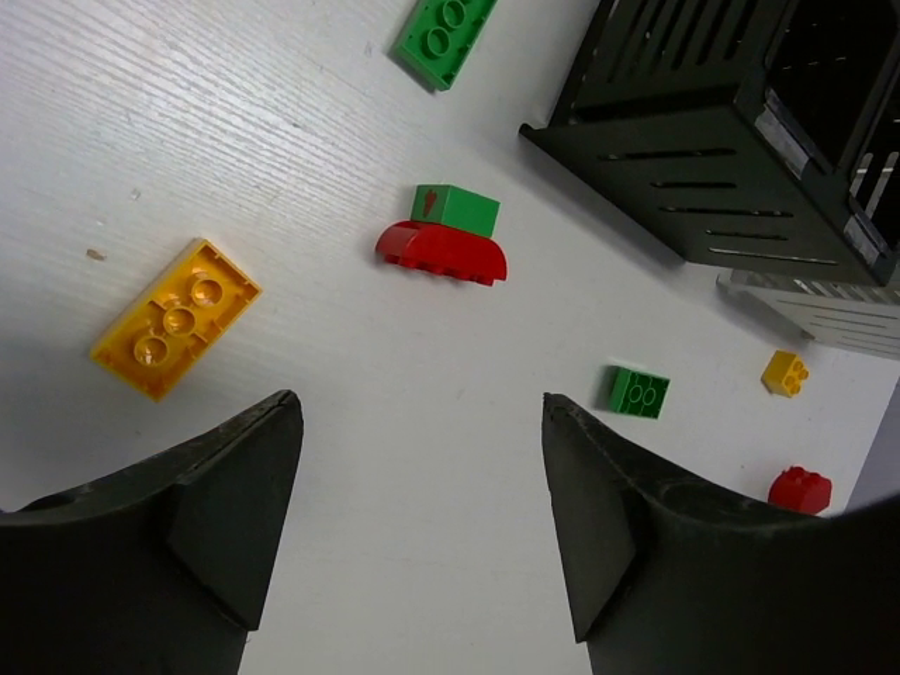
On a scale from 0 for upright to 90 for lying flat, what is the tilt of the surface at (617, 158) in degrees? 1
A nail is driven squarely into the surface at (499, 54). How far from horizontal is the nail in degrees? 90
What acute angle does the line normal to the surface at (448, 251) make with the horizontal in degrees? 89
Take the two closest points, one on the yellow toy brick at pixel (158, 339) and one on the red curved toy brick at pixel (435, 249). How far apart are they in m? 0.06
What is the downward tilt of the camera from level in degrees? 55
